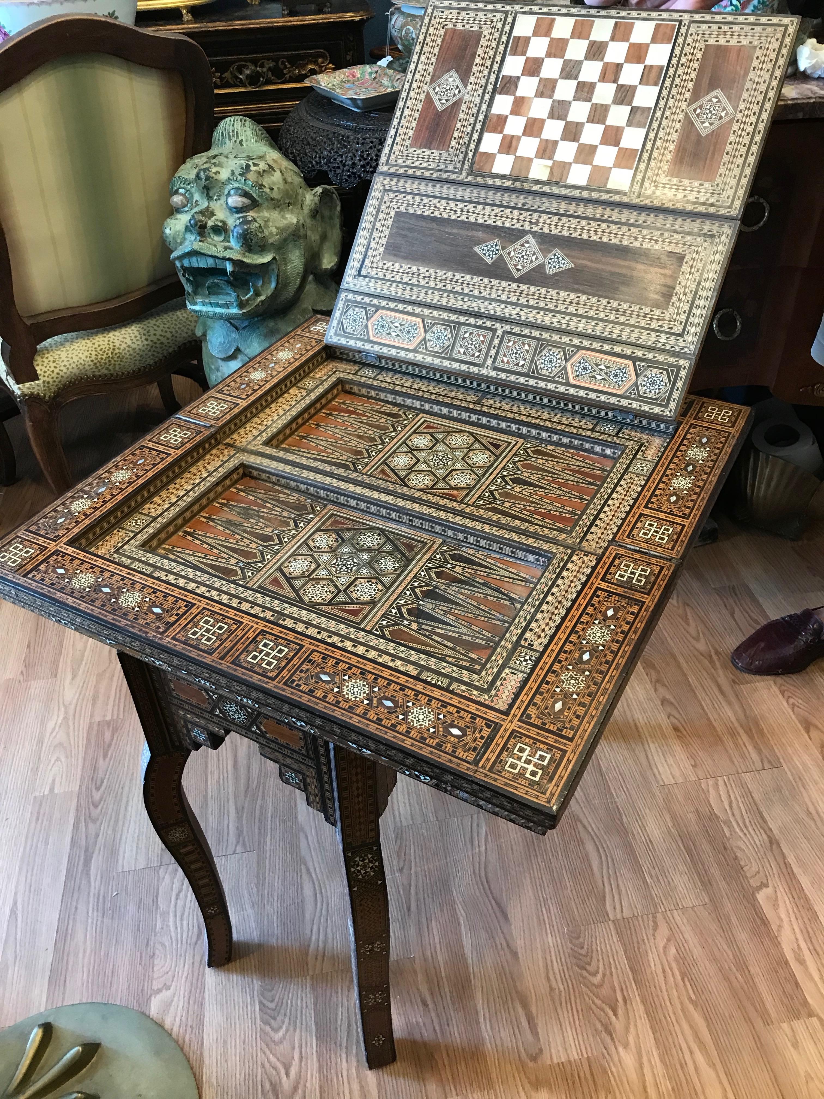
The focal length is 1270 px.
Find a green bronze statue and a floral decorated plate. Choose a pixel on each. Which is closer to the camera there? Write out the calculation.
Green bronze statue: pixel (251, 244), depth ≈ 234.2 cm
Floral decorated plate: pixel (359, 86), depth ≈ 300.2 cm
Depths: 234.2 < 300.2
Closer to the camera: green bronze statue
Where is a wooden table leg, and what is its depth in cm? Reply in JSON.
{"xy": [365, 897], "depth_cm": 190.8}
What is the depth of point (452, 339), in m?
2.148
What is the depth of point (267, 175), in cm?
235.8
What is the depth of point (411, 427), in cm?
211.6
